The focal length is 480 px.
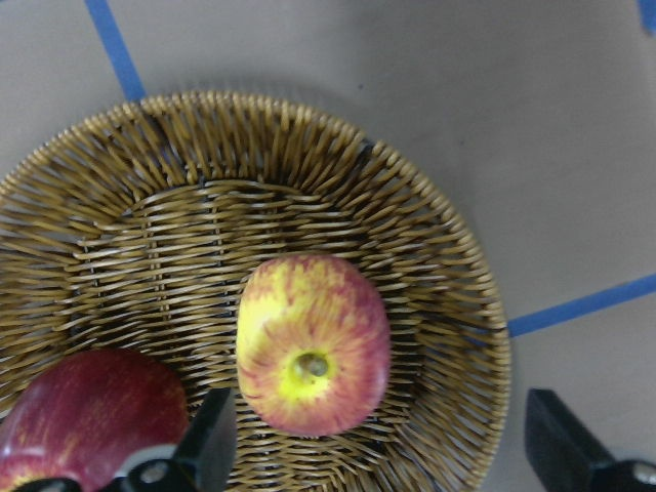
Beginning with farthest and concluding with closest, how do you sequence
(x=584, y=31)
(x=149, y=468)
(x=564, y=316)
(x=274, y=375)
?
(x=564, y=316), (x=584, y=31), (x=274, y=375), (x=149, y=468)

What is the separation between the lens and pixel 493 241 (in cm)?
25.3

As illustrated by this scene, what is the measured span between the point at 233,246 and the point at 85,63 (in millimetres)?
114

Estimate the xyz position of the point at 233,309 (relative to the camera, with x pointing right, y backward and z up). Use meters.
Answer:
(-0.054, -0.252, -0.033)

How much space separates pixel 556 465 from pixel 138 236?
0.686 feet

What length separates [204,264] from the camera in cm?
24.7

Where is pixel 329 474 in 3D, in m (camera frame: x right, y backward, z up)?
(-0.004, -0.277, -0.132)

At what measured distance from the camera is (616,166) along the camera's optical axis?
0.243m

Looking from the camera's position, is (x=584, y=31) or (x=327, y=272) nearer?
(x=327, y=272)

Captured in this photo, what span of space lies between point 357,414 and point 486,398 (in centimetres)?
7.6

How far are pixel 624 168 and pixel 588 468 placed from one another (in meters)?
0.192

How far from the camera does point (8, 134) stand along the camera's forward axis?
23.9 cm

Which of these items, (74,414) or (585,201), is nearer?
(74,414)

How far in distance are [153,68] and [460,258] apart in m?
0.173

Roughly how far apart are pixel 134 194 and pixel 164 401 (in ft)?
0.329

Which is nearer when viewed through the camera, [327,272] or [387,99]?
[327,272]

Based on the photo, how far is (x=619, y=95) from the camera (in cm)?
23.4

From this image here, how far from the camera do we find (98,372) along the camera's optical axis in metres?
0.211

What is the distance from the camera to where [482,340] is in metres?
0.233

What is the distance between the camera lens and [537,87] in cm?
23.4

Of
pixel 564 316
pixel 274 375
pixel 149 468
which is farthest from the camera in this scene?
pixel 564 316

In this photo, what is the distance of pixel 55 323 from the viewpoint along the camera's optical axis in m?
0.244

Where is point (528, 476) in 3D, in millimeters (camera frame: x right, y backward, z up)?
(116, -288, -139)
